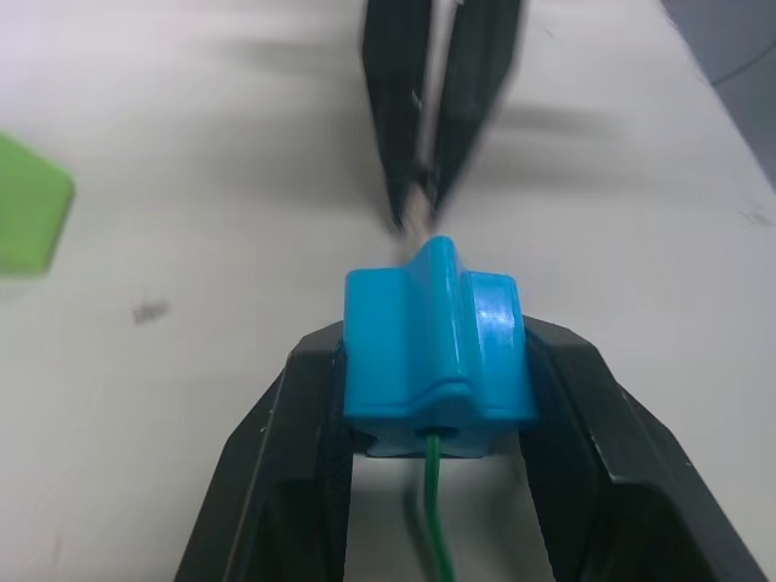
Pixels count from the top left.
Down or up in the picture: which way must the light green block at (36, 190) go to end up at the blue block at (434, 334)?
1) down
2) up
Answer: 1
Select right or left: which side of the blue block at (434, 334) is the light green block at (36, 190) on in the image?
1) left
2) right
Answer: 1
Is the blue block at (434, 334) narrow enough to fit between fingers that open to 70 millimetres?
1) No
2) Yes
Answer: 2
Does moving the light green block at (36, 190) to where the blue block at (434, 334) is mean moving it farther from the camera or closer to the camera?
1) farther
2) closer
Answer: 2
